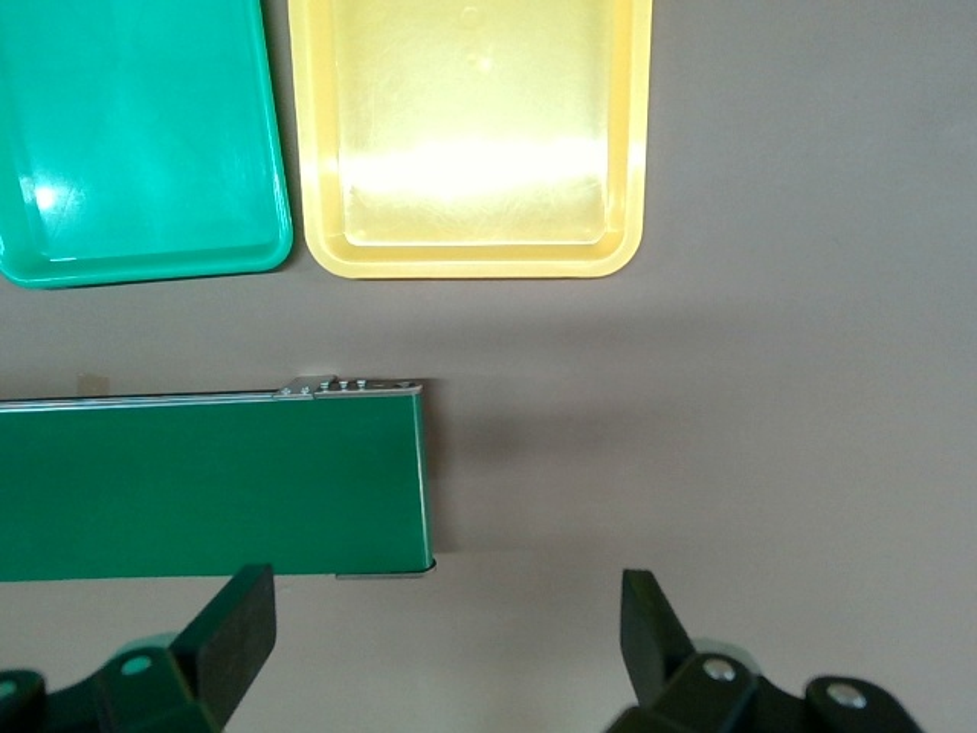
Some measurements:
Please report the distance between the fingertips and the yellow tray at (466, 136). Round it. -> 39 cm
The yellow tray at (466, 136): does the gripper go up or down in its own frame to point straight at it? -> up
